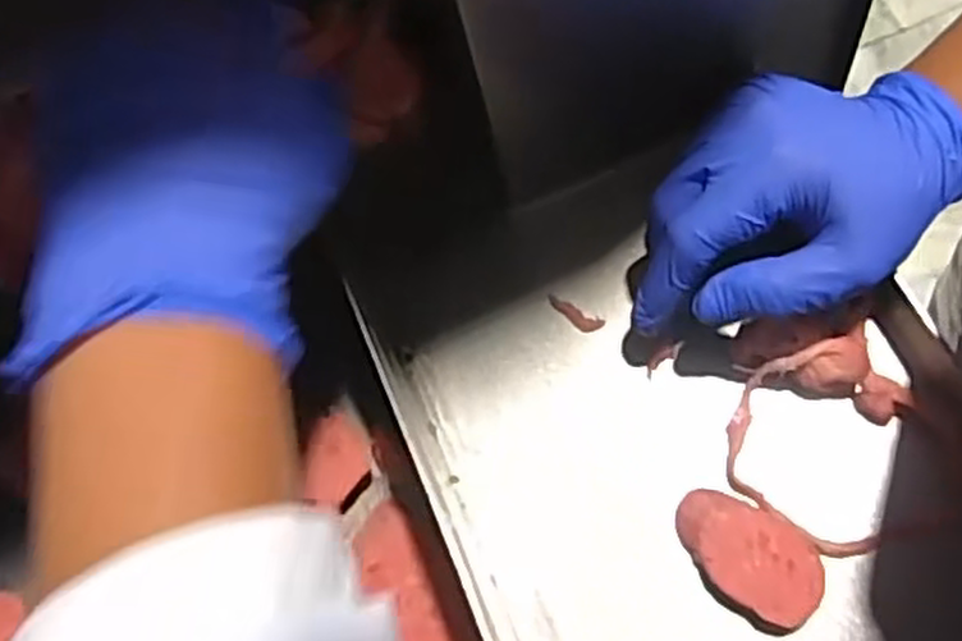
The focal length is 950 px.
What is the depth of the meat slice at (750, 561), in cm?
34.9
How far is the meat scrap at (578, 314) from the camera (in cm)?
40.4
